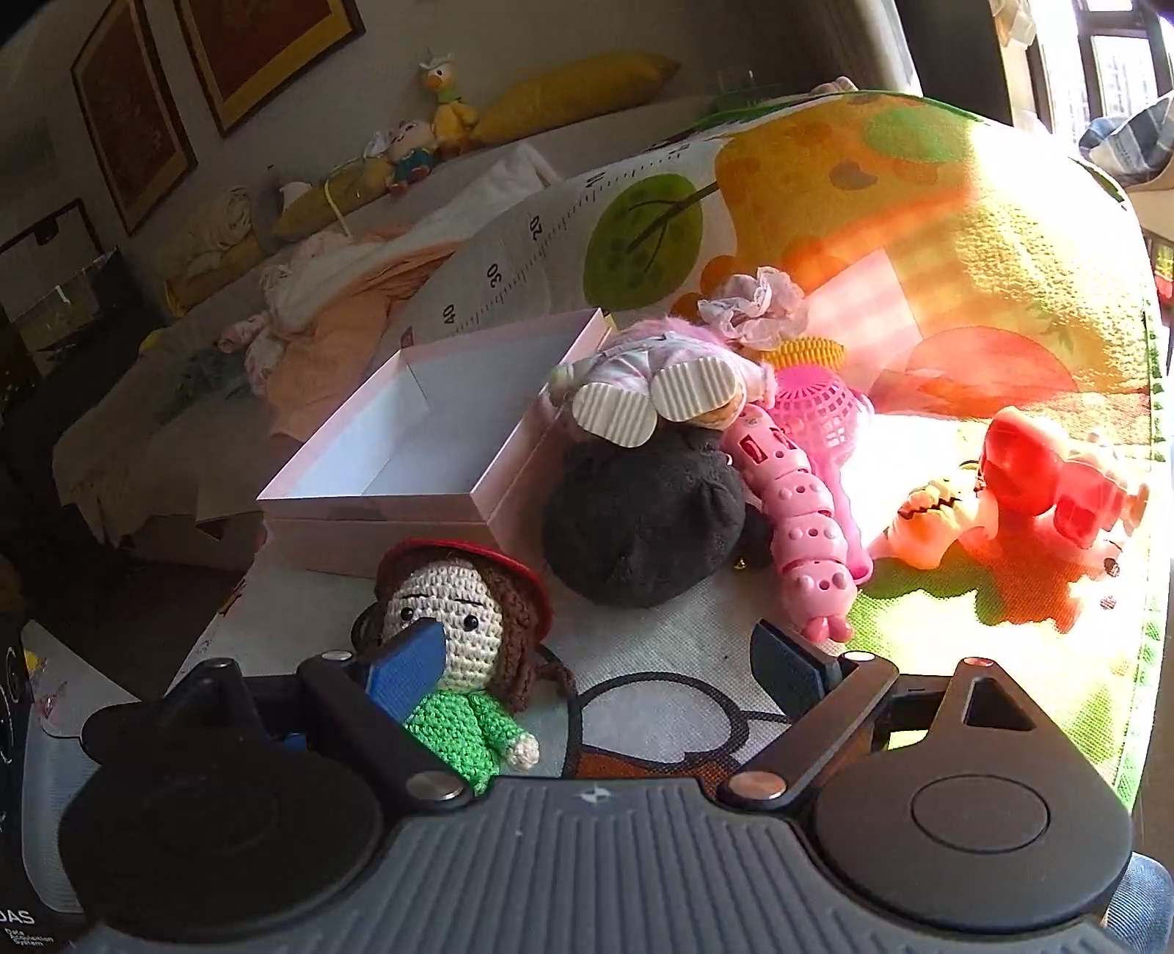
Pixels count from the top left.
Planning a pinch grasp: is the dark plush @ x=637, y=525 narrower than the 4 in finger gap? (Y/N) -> Y
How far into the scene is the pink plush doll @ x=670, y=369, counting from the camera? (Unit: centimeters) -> I'd estimate 20.3 cm.
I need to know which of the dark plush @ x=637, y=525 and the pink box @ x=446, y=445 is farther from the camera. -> The pink box, I'd say.
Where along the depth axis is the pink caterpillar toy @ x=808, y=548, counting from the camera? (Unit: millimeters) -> That's 212 mm.
